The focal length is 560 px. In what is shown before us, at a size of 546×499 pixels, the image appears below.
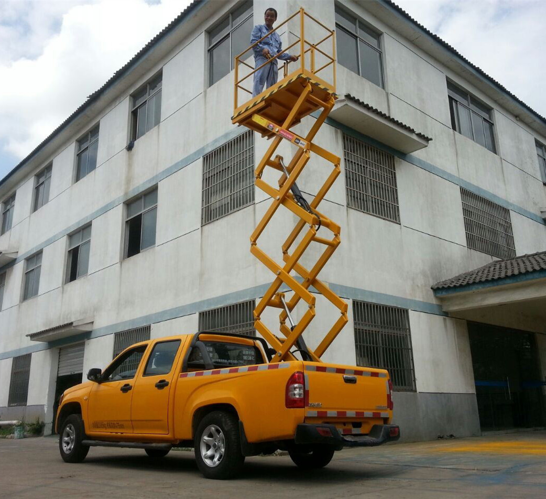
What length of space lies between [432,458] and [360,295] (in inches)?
167

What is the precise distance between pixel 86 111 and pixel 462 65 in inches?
500

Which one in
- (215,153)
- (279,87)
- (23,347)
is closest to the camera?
(279,87)

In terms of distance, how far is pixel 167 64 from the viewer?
55.1 feet

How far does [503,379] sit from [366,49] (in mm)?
9857

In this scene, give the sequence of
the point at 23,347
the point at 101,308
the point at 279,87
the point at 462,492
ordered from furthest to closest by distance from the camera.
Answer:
the point at 23,347 > the point at 101,308 > the point at 279,87 > the point at 462,492

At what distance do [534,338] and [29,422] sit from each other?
53.9 feet

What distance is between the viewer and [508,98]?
19422 millimetres

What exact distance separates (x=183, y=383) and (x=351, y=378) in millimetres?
2076

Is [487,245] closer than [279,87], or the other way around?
[279,87]

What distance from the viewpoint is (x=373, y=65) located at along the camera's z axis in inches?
598

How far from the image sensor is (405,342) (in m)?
12.9

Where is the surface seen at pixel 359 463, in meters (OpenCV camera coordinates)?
(1.26, 3.10, 8.15)

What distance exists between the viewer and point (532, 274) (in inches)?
488

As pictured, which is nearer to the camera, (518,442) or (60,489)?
(60,489)

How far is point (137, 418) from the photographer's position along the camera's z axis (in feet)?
24.4

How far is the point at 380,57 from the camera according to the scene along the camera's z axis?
15445 mm

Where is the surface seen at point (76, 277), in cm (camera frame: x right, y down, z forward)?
(-664, 95, 1898)

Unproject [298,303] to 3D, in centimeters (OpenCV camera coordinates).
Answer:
(50, 104, 1084)

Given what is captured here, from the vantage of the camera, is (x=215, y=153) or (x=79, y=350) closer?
(x=215, y=153)

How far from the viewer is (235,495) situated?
17.6ft

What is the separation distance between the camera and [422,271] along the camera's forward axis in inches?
556

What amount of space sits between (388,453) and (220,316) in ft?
15.1
